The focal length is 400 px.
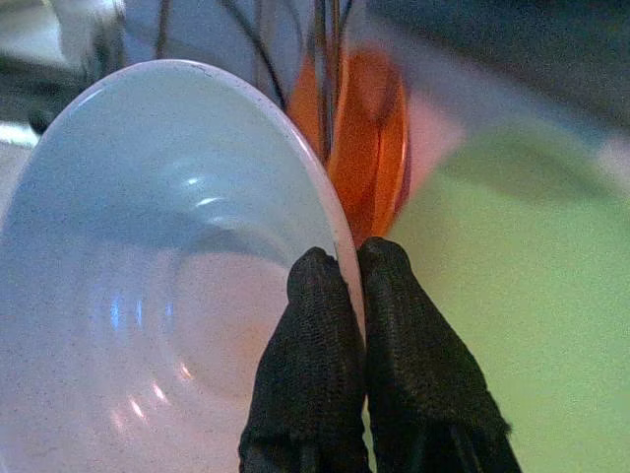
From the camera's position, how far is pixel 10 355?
150 millimetres

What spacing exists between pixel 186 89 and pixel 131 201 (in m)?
0.062

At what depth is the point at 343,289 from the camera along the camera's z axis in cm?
7.7

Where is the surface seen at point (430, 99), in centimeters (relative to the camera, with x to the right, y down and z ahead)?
(7.7, -9.7, 27.1)

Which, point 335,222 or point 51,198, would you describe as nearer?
point 335,222

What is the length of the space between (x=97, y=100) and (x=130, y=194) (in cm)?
4.0

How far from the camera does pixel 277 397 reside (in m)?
0.061

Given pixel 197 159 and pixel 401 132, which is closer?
pixel 197 159

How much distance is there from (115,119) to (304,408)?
113 millimetres

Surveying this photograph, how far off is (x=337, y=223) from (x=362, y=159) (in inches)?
8.47

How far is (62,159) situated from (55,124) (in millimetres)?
14

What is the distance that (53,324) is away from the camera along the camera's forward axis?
15.7cm

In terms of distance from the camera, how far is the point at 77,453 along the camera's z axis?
0.475 feet

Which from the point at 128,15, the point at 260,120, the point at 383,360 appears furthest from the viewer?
the point at 128,15

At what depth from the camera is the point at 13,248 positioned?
0.147m

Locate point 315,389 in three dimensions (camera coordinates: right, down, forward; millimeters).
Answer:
(0, 23, 60)

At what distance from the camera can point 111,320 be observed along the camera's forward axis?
16.3cm

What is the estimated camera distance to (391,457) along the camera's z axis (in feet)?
0.204

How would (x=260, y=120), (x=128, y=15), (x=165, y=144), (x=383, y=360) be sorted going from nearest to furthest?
(x=383, y=360) → (x=260, y=120) → (x=165, y=144) → (x=128, y=15)

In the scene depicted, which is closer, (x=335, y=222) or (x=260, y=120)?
(x=335, y=222)

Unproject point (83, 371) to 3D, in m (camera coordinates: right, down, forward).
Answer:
(-0.094, 0.052, 0.158)

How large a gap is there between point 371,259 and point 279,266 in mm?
57

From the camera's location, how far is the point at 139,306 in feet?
0.536
